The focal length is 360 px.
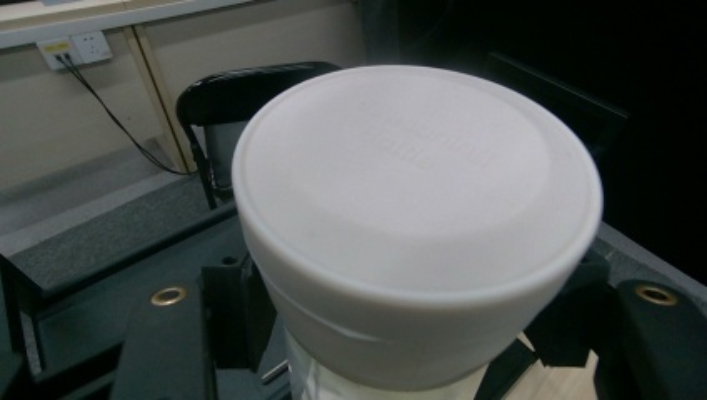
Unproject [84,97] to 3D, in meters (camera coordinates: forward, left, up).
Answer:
(1.187, 0.892, 0.341)

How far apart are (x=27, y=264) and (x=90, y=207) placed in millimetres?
272

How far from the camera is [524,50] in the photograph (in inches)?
48.29

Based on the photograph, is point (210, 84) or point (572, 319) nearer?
point (572, 319)

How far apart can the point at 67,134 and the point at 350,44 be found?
1.207 metres

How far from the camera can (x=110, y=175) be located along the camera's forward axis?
1.418m

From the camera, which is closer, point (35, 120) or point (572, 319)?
point (572, 319)

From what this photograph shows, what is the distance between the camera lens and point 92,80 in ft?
3.840

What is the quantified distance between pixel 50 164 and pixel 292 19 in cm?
103.8

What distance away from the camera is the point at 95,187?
1.401 meters

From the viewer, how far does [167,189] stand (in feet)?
4.823

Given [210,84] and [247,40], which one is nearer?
[210,84]

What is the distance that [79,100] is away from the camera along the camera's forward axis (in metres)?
1.182

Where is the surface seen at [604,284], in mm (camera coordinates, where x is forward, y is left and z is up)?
(73, -51, -17)

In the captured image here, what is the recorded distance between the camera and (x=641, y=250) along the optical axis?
132.4 centimetres

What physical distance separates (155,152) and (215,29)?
556 mm

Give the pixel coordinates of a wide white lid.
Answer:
[417,185]

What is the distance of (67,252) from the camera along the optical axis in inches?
48.90
